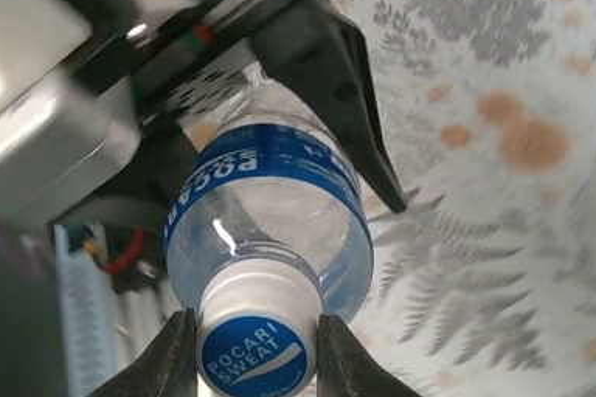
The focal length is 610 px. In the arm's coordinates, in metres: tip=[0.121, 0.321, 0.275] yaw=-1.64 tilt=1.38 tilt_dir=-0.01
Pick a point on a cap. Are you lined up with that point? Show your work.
Cap: pixel (261, 304)
Where the gripper would land if lowered vertically: (262, 325)
Gap right in the picture ≈ 0.004 m
Gap up in the picture ≈ -0.001 m
Picture right, in the arm's axes = (cos(yaw), sin(yaw)) = (cos(-1.64), sin(-1.64)) = (-0.069, -0.998)
Picture up, in the arm's axes = (-sin(yaw), cos(yaw)) = (0.998, -0.069)
Move = gap right × picture right + gap up × picture up = 0.004 × (-0.069, -0.998) + (-0.001) × (0.998, -0.069) = (-0.001, -0.004) m
Target = tip + move = (0.121, 0.321) + (-0.001, -0.004) = (0.120, 0.317) m
Length of the move = √((-0.001)² + (-0.004)²) = 0.004 m
Lined up (within 0.02 m)? 0.004 < 0.02, so yes
